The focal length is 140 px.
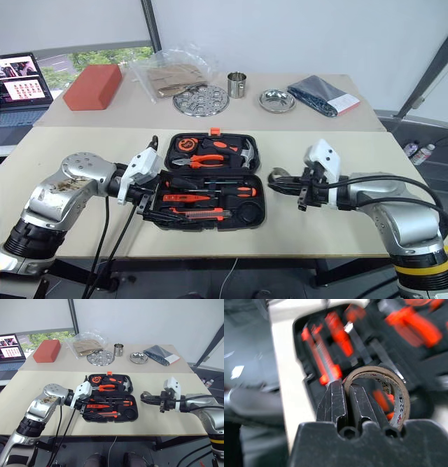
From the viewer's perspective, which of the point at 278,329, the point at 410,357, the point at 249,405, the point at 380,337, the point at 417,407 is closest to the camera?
the point at 417,407

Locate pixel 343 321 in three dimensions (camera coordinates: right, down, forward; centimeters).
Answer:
(1.5, -10.8, 24.8)

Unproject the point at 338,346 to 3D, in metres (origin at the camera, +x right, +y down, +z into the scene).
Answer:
(0.006, -0.057, 0.219)

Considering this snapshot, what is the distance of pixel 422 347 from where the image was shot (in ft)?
0.664

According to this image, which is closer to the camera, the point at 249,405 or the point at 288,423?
the point at 288,423

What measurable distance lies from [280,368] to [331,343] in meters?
0.095

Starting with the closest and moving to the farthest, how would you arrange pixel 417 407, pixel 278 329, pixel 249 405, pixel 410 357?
pixel 417 407
pixel 410 357
pixel 278 329
pixel 249 405

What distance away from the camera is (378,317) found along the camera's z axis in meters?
0.237

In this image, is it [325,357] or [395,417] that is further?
[325,357]

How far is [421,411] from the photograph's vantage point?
16.1 cm

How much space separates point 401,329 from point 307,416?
0.644 feet

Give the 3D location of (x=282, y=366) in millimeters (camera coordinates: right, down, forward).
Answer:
(-88, -26, 234)

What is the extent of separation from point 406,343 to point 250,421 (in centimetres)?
39.7

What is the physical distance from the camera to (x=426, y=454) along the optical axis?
0.044m

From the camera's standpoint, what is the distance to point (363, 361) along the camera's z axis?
0.665 feet

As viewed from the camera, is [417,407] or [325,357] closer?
[417,407]

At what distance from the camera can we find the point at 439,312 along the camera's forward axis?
8.94 inches

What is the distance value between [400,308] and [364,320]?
6.9 centimetres

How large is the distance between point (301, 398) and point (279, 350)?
4.36 inches

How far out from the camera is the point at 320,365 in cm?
20.6

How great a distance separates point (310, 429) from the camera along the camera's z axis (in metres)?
0.052

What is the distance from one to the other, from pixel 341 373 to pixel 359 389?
119mm

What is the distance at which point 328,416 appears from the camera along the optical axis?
0.206 ft
